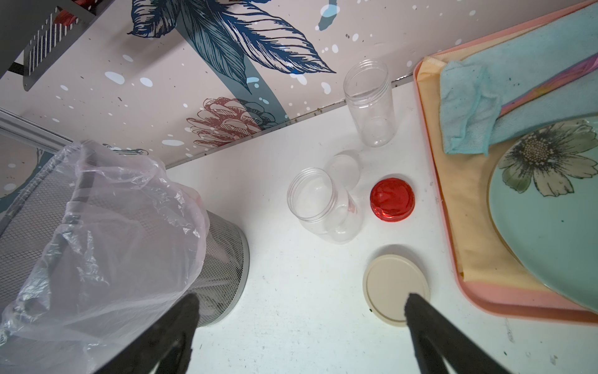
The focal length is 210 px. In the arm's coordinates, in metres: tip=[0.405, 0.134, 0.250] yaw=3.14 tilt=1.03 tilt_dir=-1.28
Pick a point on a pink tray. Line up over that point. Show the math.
Pink tray: pixel (507, 301)
Going straight down, the gripper lands at: (375, 307)
Offset right in the picture ≈ 0.140 m
Offset up in the picture ≈ 0.005 m
Picture right, in the arm's axes = (cos(yaw), sin(yaw)) = (cos(3.14), sin(3.14)) = (-1.000, 0.002)
Picture up, in the arm's axes = (-sin(yaw), cos(yaw)) = (-0.002, -1.000)
Move = offset right × picture right + offset up × picture up = 0.140 × (-1.000, 0.002) + 0.005 × (-0.002, -1.000) = (-0.140, -0.005) m
Goal = tip + move = (0.405, 0.134) + (-0.140, -0.005) = (0.265, 0.129) m
Distance to move = √((-0.140)² + (-0.005)²) = 0.140 m
Lined up to begin with (within 0.02 m)? 0.140 ≥ 0.02, so no
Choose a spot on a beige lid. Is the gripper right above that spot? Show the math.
Beige lid: pixel (393, 278)
Going straight down, the gripper lands at: (375, 307)
Offset right in the picture ≈ 0.028 m
Offset up in the picture ≈ 0.032 m
Picture right, in the arm's axes = (cos(yaw), sin(yaw)) = (cos(3.14), sin(3.14)) = (-1.000, 0.002)
Picture up, in the arm's axes = (-sin(yaw), cos(yaw)) = (-0.002, -1.000)
Move = offset right × picture right + offset up × picture up = 0.028 × (-1.000, 0.002) + 0.032 × (-0.002, -1.000) = (-0.028, -0.032) m
Goal = tip + move = (0.405, 0.134) + (-0.028, -0.032) = (0.377, 0.102) m
Distance to move = √((-0.028)² + (-0.032)²) = 0.043 m
Lined up (within 0.02 m)? 0.043 ≥ 0.02, so no
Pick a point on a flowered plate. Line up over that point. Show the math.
Flowered plate: pixel (543, 190)
Going straight down, the gripper lands at: (375, 307)
Offset right in the picture ≈ 0.207 m
Offset up in the picture ≈ 0.112 m
Picture right, in the arm's axes = (cos(yaw), sin(yaw)) = (cos(3.14), sin(3.14)) = (-1.000, 0.002)
Picture up, in the arm's axes = (-sin(yaw), cos(yaw)) = (-0.002, -1.000)
Move = offset right × picture right + offset up × picture up = 0.207 × (-1.000, 0.002) + 0.112 × (-0.002, -1.000) = (-0.207, -0.112) m
Goal = tip + move = (0.405, 0.134) + (-0.207, -0.112) = (0.198, 0.022) m
Distance to move = √((-0.207)² + (-0.112)²) = 0.235 m
Lined up to begin with (within 0.02 m)? 0.235 ≥ 0.02, so no
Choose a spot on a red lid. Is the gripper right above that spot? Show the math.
Red lid: pixel (391, 196)
Going straight down, the gripper lands at: (375, 307)
Offset right in the picture ≈ 0.046 m
Offset up in the picture ≈ 0.138 m
Picture right, in the arm's axes = (cos(yaw), sin(yaw)) = (cos(3.14), sin(3.14)) = (-1.000, 0.002)
Picture up, in the arm's axes = (-sin(yaw), cos(yaw)) = (-0.002, -1.000)
Move = offset right × picture right + offset up × picture up = 0.046 × (-1.000, 0.002) + 0.138 × (-0.002, -1.000) = (-0.046, -0.138) m
Goal = tip + move = (0.405, 0.134) + (-0.046, -0.138) = (0.359, -0.004) m
Distance to move = √((-0.046)² + (-0.138)²) = 0.145 m
Lined up (within 0.02 m)? 0.145 ≥ 0.02, so no
